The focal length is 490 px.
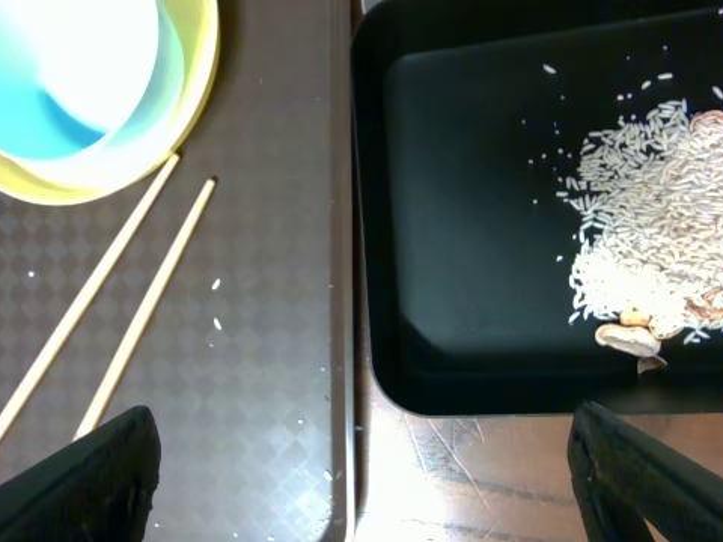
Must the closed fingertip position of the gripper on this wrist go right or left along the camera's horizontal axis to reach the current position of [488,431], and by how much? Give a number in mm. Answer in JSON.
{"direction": "right", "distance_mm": 67}

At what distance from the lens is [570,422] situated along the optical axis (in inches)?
9.58

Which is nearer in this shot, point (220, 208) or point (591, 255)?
point (591, 255)

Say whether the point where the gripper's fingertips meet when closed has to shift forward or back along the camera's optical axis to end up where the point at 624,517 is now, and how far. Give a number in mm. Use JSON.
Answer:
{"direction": "back", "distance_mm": 17}

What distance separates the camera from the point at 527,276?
9.61 inches

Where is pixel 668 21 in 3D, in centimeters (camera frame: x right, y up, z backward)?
(14.6, 11.9, -23.2)

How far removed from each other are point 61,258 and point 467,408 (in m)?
0.252

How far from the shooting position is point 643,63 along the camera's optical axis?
234mm

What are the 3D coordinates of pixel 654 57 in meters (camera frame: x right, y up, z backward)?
(0.140, 0.102, -0.233)

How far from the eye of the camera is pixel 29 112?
277 millimetres

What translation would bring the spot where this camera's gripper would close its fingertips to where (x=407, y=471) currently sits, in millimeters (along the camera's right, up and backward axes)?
(26, -71, -163)

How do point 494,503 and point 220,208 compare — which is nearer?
point 494,503

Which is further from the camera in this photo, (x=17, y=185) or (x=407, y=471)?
(x=17, y=185)

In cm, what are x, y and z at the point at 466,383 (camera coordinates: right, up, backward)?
(5.2, -5.6, -24.5)

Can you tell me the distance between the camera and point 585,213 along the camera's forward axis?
0.238m

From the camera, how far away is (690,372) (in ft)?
0.752

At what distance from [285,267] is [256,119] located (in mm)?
84

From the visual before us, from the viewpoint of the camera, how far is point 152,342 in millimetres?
282

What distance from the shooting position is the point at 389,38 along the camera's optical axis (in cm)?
23.8

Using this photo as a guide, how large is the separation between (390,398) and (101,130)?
0.750 ft

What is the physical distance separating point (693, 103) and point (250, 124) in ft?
0.727

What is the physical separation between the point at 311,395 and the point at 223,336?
0.195 ft

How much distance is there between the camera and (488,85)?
24.8cm

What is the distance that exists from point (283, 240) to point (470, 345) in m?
0.113

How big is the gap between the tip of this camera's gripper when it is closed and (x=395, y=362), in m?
0.155
